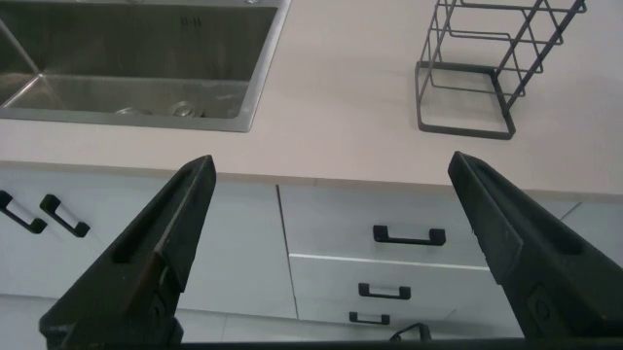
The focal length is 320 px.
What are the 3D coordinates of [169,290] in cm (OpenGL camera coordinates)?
(-3.8, -3.0, -8.6)

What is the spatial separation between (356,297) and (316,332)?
0.33 meters

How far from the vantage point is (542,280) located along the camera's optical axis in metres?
0.08

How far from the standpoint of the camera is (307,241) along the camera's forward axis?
492mm

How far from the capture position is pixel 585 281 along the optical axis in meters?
0.07

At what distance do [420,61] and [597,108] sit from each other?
0.789 ft

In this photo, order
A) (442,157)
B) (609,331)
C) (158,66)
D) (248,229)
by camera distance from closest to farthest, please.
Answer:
(609,331) < (442,157) < (248,229) < (158,66)

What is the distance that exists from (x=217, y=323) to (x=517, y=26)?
102.2 cm

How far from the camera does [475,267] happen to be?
52.1cm

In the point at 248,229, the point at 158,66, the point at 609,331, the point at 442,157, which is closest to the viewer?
the point at 609,331

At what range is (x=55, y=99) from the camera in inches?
28.78

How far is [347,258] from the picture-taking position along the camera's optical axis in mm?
535

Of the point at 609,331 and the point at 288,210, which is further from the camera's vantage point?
the point at 288,210

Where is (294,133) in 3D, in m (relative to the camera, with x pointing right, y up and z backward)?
(-0.020, 0.059, -0.397)

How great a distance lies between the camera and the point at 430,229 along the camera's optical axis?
0.44 meters

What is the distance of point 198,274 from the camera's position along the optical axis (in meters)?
0.66

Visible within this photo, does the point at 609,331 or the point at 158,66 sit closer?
the point at 609,331

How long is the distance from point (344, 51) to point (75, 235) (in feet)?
1.71

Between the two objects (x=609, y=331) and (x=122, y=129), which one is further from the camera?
(x=122, y=129)

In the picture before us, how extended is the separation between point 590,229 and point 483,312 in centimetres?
35.5

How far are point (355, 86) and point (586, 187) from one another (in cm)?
30.0

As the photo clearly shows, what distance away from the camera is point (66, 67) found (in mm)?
759

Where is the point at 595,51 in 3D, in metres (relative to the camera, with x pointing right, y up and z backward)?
(0.441, 0.202, -0.484)
